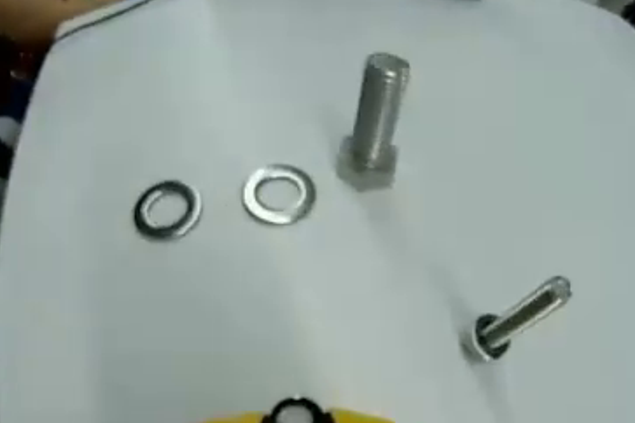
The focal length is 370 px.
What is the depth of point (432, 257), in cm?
16.3
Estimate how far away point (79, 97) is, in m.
0.240
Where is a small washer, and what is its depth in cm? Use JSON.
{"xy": [275, 172], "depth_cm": 19.0}
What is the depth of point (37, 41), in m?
0.382
